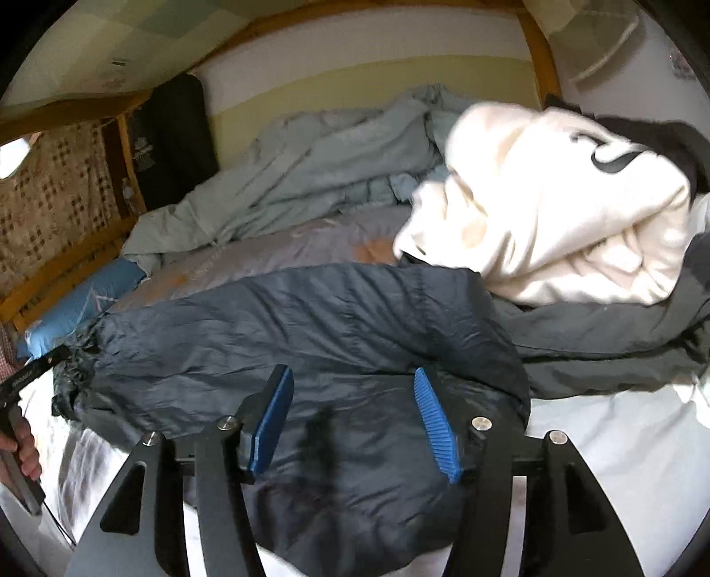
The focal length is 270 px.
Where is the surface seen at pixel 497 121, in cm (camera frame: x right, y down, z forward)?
(13.6, -16.9, 19.1)

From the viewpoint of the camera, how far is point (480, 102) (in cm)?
61.3

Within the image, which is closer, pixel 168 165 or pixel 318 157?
pixel 318 157

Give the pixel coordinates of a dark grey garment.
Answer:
(621, 337)

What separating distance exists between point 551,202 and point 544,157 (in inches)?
1.60

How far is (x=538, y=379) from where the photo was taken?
16.0cm

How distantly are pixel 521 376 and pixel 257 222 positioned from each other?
0.799 m

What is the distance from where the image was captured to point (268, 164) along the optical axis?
68.0cm

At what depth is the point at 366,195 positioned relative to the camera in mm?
741

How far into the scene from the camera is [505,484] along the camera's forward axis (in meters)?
0.047

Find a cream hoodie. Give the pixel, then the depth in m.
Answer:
(554,213), 0.139 m

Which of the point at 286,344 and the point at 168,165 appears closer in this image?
the point at 286,344

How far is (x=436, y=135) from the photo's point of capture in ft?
2.173

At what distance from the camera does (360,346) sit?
0.522 feet

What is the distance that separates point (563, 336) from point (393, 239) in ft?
1.365

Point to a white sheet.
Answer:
(598, 444)

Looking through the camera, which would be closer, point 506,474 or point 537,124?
point 506,474

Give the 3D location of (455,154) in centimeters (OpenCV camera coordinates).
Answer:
(9.6, -13.8, 22.0)

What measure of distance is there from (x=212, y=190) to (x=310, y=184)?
366 mm

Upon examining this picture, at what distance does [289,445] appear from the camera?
0.413ft
